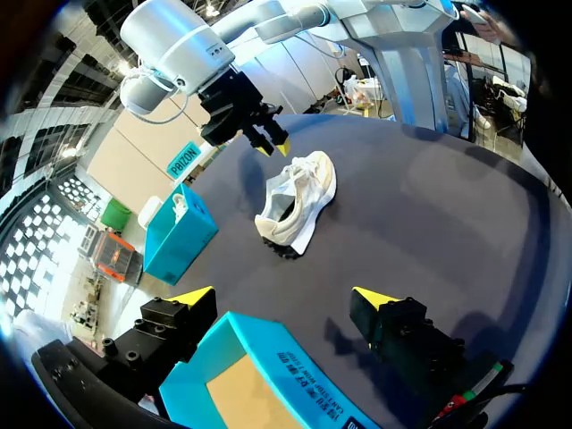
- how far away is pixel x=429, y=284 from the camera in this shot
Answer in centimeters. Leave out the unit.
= 23.2
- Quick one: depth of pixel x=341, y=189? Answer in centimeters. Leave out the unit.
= 44.7
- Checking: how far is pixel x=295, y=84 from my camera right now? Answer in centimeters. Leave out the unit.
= 214.6
